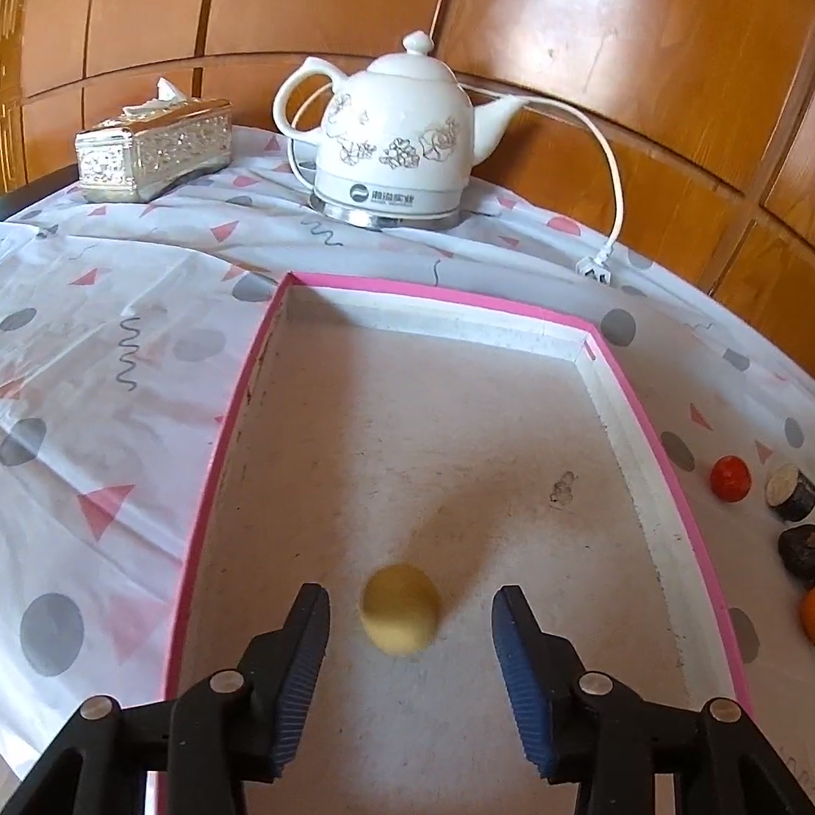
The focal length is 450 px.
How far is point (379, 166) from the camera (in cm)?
31.4
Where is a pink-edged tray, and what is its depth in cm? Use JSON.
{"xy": [630, 406], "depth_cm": 21.1}
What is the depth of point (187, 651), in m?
0.107
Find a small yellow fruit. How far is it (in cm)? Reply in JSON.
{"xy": [400, 608], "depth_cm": 13.3}
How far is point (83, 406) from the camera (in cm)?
17.8
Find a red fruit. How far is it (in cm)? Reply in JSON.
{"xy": [729, 478], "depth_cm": 21.9}
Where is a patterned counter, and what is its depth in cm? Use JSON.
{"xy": [45, 377], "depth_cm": 18.4}
